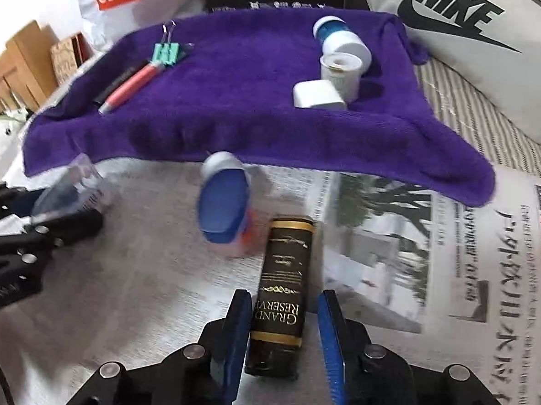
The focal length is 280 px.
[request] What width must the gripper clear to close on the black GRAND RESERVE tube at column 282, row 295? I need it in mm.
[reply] approximately 21mm
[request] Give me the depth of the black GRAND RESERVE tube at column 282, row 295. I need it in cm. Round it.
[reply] approximately 12cm
